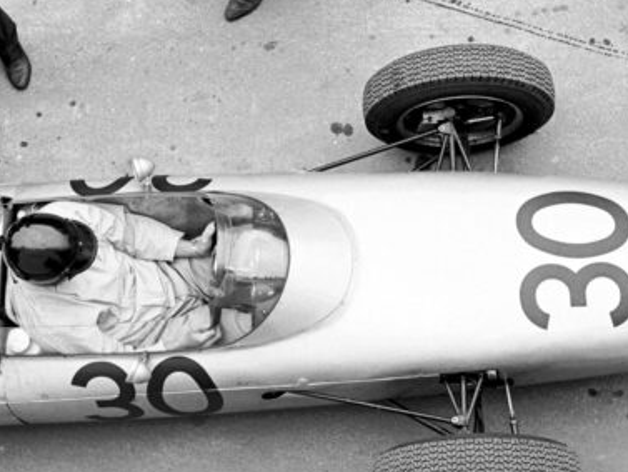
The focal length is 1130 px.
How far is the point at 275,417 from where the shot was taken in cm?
513

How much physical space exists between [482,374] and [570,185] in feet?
2.85

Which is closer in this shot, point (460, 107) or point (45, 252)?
point (45, 252)

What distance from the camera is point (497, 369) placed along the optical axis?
4.56m

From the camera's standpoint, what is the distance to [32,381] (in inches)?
176

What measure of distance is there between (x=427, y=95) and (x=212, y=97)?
1322mm

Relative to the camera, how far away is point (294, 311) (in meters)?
4.38

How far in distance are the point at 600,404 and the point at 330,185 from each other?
5.13 ft

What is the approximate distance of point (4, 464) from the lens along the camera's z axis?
5.10m

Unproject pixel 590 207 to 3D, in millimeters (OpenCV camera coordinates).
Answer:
(1096, -114, 4672)

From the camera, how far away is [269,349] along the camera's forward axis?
4.44 meters

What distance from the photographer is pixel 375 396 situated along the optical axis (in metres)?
4.75

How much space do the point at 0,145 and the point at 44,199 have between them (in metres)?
1.21

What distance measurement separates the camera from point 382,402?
16.5 ft

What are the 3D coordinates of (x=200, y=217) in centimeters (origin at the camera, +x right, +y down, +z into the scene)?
(-47, -8, 468)

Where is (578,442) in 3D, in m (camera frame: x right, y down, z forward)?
(1.14, 0.90, 5.07)

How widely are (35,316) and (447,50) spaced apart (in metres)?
2.06

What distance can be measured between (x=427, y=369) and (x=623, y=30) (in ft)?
7.51

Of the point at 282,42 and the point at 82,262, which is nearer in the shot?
the point at 82,262

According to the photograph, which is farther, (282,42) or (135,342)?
(282,42)

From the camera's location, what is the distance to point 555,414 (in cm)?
510
